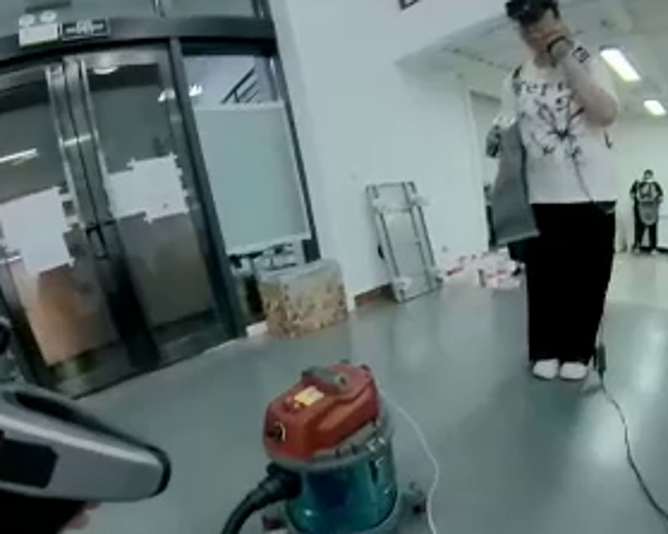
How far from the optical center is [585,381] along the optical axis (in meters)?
1.423

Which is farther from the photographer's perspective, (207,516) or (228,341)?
(228,341)

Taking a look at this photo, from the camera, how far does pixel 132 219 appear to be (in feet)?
8.523

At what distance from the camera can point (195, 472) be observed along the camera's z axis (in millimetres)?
1184

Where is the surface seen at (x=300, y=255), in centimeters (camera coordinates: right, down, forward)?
(-31.3, -11.8, 349.1)

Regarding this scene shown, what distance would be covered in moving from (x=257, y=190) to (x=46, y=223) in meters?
1.689

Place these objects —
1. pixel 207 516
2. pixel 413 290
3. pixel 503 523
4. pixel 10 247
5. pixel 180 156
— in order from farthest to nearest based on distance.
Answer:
pixel 413 290 > pixel 180 156 > pixel 10 247 > pixel 207 516 > pixel 503 523

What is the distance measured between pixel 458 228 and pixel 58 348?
4150 millimetres

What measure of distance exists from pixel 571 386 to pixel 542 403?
22.2 cm

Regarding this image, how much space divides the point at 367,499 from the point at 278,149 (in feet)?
10.290

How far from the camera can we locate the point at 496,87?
479.1cm

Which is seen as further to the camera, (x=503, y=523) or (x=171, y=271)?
(x=171, y=271)

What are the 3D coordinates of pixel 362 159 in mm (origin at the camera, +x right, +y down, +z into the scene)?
(263, -1000, 3473)

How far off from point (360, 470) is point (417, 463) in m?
0.475

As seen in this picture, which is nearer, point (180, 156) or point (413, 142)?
point (180, 156)

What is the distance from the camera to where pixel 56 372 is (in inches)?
87.16

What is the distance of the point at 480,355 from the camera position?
1.902 m

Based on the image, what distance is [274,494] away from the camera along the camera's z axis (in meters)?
0.680

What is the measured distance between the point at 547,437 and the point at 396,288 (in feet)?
7.747

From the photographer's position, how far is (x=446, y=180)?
4167mm

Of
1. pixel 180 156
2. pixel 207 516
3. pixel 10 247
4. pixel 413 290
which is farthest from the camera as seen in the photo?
pixel 413 290

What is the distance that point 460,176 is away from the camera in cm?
433.1

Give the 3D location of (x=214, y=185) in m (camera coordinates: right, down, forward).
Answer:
(-0.965, -0.695, 3.007)
